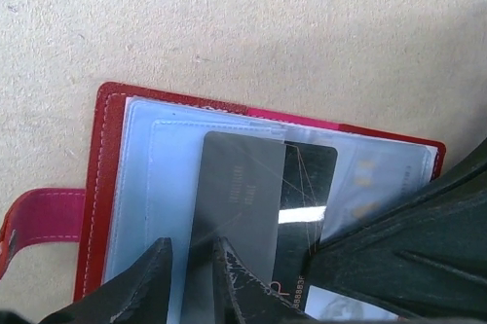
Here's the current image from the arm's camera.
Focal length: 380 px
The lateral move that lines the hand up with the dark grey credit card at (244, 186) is 2cm to the right.
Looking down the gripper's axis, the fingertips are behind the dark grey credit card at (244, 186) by 2cm.
